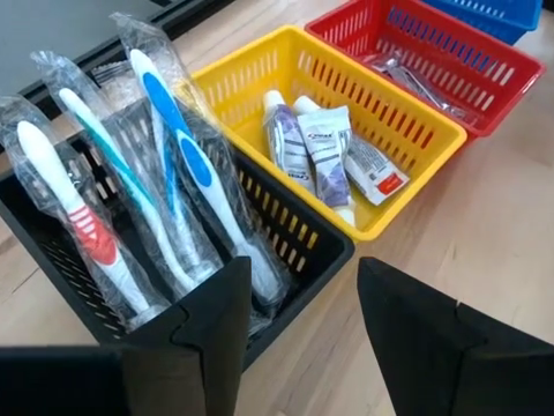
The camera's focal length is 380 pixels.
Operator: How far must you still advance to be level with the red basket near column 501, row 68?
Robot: 8.6 inches
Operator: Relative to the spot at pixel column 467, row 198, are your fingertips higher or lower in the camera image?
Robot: lower
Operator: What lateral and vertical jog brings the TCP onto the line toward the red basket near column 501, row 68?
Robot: 6.7 inches to the right, then 2.4 inches up
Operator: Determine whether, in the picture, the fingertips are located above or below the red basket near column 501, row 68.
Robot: below
